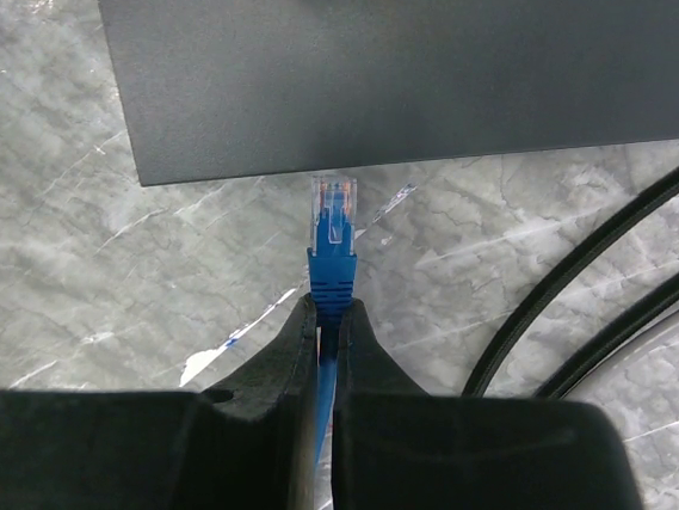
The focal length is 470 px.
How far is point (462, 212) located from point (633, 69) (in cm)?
6.6

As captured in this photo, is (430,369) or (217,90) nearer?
(217,90)

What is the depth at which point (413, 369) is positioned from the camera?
0.566 feet

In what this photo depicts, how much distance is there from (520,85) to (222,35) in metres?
0.09

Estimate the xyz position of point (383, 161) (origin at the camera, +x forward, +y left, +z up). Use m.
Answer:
(0.145, -0.014, 0.029)

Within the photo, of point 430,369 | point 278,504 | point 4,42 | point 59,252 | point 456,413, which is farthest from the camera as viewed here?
point 430,369

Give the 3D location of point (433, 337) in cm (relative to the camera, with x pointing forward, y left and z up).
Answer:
(16.8, -3.4, -3.0)

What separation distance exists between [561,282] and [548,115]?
0.06 m

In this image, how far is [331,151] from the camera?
0.470 ft

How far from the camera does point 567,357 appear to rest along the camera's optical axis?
0.17 metres

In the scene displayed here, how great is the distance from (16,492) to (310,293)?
10.2 centimetres

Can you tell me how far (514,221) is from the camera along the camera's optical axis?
15.4cm

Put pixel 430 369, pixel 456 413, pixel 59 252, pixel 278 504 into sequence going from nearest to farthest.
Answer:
1. pixel 456 413
2. pixel 278 504
3. pixel 59 252
4. pixel 430 369

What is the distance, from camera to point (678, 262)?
16.2 cm

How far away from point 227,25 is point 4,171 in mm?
80

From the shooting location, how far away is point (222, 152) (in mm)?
142

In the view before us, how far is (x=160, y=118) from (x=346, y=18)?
0.200ft

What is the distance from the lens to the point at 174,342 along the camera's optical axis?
16.4cm

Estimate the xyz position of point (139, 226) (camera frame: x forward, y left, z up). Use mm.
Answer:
(149, 63, 9)

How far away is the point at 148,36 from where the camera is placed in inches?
5.12

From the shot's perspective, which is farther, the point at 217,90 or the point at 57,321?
the point at 57,321

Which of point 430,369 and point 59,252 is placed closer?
point 59,252

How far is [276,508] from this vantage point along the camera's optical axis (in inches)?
2.56
